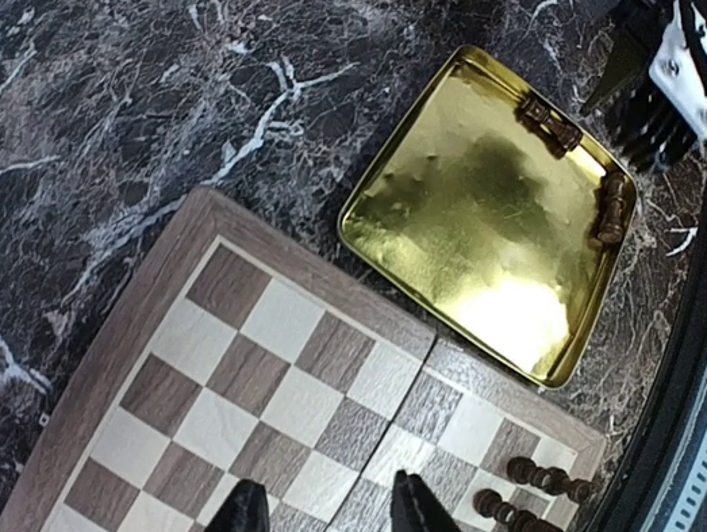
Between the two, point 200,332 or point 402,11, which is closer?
point 200,332

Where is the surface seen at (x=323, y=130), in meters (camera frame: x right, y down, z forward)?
(-0.017, -0.081, 0.270)

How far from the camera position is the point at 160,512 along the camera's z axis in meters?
0.187

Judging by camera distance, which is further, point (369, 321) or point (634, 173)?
point (634, 173)

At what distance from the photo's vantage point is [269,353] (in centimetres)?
21.2

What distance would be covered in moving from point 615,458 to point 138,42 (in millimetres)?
432

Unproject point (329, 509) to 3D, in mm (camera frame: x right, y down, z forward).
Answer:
(-10, 120, 208)

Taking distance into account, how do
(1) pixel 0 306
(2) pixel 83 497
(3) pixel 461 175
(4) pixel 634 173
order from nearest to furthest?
(2) pixel 83 497 → (1) pixel 0 306 → (3) pixel 461 175 → (4) pixel 634 173

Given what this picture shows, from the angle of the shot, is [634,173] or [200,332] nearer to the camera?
[200,332]

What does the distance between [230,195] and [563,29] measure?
0.310m

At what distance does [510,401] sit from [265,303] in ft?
0.465

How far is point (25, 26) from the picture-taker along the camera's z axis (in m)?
0.237

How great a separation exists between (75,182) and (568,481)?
0.328 metres

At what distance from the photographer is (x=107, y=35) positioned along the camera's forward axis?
0.820 ft

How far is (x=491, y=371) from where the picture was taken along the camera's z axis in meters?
0.239

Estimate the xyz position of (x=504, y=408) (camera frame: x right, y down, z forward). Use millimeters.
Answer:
(83, 77, 237)

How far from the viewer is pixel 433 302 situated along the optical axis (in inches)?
10.37

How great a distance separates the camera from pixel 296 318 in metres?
0.218

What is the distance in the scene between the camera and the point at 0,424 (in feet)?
0.654

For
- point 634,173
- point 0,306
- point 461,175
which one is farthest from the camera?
point 634,173

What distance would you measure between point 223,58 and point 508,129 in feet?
0.639

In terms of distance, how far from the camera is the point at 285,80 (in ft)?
0.887

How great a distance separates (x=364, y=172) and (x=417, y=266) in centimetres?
6.3
